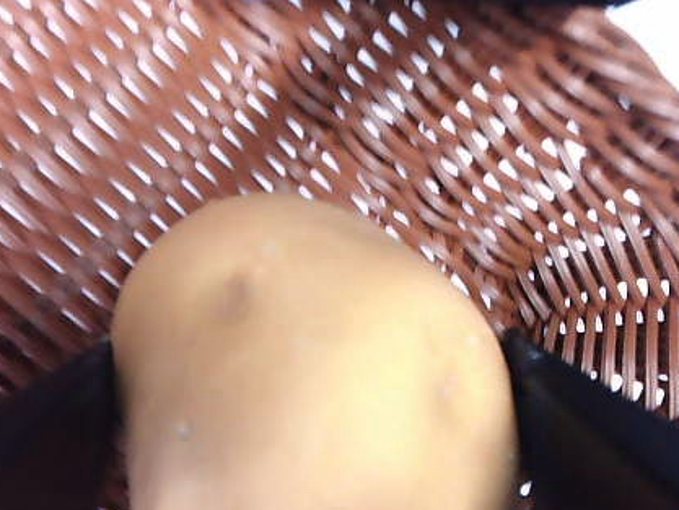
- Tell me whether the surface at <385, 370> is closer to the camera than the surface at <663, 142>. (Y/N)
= Y.
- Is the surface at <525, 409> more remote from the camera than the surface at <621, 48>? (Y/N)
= N.
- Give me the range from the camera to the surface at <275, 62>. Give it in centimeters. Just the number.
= 18.8
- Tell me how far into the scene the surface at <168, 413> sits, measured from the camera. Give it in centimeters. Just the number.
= 10.5
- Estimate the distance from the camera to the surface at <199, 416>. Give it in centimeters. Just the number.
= 10.0
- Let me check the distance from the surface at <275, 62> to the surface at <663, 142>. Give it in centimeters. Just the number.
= 9.5
